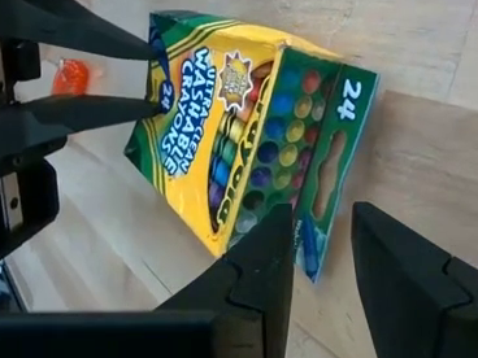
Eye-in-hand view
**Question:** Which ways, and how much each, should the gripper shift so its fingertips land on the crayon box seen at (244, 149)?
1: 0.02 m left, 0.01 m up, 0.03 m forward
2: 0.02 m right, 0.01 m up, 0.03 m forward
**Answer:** 1

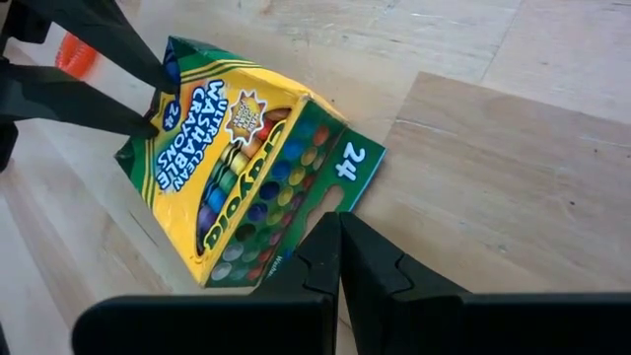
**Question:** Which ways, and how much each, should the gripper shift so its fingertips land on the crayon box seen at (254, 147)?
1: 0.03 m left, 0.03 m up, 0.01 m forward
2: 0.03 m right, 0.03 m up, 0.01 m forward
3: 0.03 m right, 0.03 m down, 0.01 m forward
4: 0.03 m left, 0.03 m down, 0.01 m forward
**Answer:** 1

